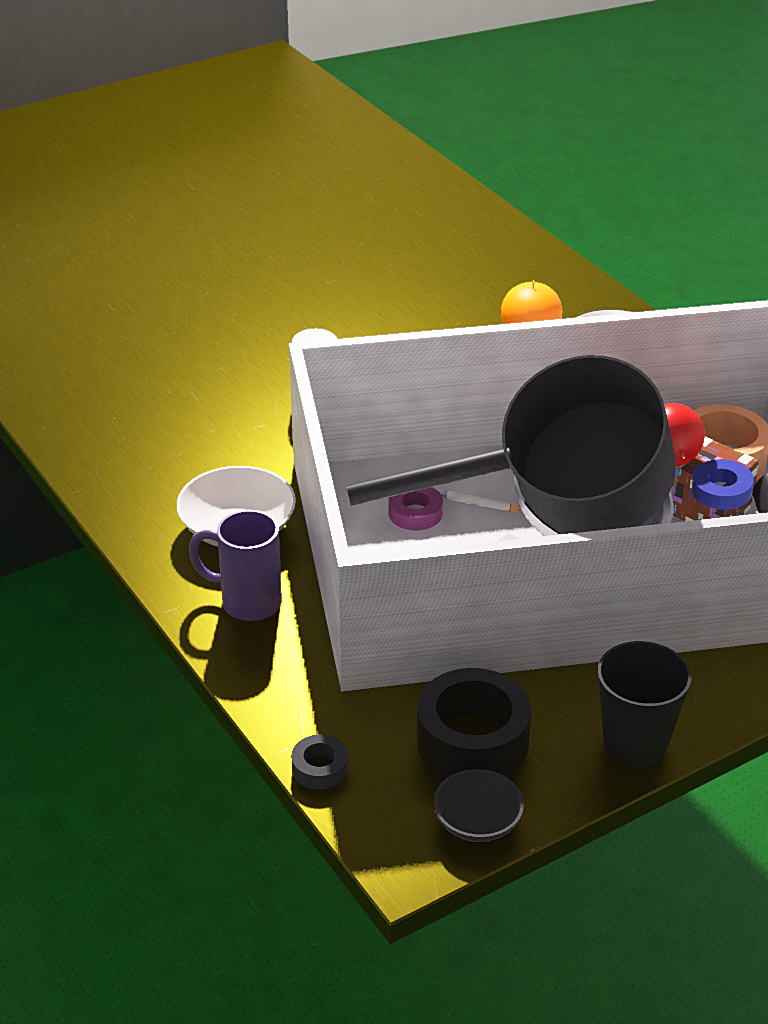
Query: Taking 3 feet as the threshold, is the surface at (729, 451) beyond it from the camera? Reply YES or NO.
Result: YES
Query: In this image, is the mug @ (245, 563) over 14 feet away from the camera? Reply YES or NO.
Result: NO
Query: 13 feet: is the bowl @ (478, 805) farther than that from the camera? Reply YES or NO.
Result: NO
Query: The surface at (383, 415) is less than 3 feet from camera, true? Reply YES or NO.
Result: NO
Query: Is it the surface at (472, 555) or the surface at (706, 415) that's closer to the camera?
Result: the surface at (472, 555)
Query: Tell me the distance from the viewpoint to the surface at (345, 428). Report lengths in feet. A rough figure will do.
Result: 7 feet
